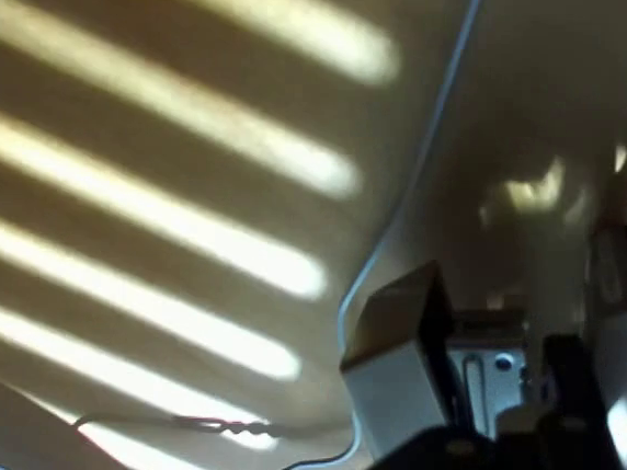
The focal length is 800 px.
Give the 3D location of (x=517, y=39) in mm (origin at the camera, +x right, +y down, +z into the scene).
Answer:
(41, -40, 161)

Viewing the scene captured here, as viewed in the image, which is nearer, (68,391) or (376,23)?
(376,23)

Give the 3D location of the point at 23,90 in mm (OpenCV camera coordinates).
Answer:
(-64, -32, 202)

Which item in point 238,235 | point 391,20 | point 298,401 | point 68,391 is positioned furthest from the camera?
point 68,391

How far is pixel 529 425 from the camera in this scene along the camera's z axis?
140 mm

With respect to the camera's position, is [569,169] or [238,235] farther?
[238,235]

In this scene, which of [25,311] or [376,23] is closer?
[376,23]

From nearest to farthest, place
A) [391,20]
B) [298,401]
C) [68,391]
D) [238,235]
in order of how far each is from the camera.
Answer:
1. [391,20]
2. [238,235]
3. [298,401]
4. [68,391]

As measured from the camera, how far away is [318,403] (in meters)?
0.225

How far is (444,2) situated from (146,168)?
3.24 inches

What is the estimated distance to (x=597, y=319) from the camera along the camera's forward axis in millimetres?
150

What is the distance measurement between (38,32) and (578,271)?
13.1 centimetres

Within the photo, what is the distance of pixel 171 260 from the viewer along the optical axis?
21.4cm

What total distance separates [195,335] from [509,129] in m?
0.104

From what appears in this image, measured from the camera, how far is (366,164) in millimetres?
185

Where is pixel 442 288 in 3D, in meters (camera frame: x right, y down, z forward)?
(0.029, 0.012, 0.182)

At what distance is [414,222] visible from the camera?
0.617 ft

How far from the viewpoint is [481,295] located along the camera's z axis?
7.57 inches

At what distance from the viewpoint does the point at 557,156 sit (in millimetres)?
170

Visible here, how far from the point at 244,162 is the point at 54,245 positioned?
6.1cm

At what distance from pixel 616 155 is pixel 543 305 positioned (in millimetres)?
42

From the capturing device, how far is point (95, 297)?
0.747 feet

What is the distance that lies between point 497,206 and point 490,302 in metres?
0.026
